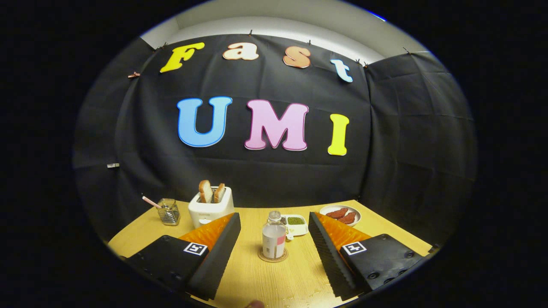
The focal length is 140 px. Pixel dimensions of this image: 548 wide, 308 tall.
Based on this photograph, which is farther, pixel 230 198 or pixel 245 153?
pixel 245 153

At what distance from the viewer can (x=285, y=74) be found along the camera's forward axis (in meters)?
0.738

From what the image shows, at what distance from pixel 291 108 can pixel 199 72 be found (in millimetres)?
656

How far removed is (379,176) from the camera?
88.3 cm

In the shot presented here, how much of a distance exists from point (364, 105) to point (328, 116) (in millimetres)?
434

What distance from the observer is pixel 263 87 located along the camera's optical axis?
71.8 centimetres

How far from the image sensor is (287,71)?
738 millimetres

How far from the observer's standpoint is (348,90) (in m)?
0.861

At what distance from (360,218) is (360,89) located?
111.9cm

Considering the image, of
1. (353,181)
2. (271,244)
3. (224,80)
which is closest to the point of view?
(271,244)

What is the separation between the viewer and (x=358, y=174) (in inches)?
37.23

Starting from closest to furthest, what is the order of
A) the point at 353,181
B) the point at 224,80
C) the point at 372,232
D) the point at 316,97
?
the point at 372,232, the point at 224,80, the point at 316,97, the point at 353,181

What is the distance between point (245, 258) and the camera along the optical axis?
1.053 feet

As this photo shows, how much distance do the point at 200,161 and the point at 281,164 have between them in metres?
0.453

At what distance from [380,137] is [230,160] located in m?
1.107

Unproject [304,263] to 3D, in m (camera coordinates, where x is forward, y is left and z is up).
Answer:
(0.305, -0.084, -0.361)

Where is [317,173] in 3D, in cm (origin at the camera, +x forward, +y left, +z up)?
(85.4, -25.8, -10.3)

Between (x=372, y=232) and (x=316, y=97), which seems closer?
(x=372, y=232)

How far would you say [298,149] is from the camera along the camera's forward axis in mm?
806

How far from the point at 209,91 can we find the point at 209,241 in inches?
33.05

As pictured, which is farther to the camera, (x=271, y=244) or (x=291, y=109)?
(x=291, y=109)

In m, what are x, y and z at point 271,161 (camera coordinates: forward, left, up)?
(0.777, 0.029, -0.015)

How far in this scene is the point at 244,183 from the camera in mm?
753
